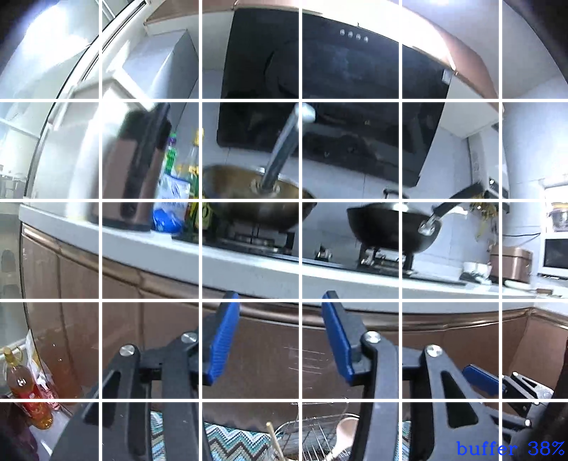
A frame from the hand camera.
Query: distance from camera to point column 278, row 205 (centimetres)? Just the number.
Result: 50
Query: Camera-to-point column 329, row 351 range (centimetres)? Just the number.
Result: 30
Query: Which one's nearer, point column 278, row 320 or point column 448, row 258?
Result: point column 278, row 320
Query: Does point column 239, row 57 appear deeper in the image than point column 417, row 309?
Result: Yes.
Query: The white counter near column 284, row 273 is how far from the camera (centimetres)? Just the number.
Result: 29
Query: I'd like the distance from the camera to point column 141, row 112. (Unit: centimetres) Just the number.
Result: 33
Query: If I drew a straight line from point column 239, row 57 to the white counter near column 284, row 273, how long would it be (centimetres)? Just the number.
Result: 76
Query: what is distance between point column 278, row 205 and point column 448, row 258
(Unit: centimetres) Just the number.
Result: 100
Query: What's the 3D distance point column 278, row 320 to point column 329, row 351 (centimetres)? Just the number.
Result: 10
